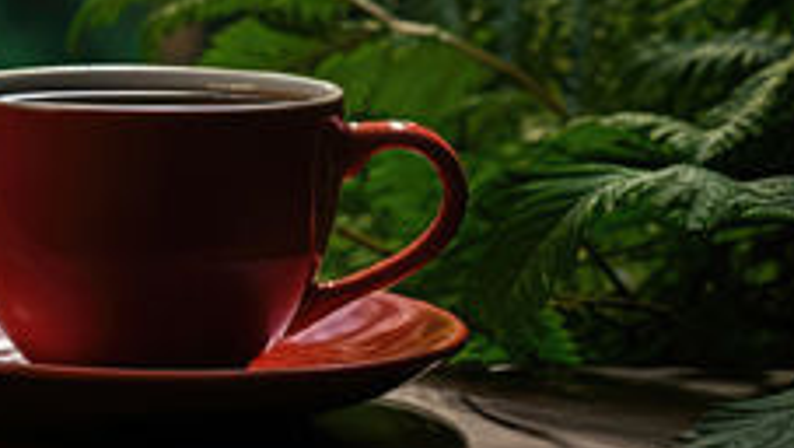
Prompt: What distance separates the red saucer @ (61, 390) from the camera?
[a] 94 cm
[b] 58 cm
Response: b

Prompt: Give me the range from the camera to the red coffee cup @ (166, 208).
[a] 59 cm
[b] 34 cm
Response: a

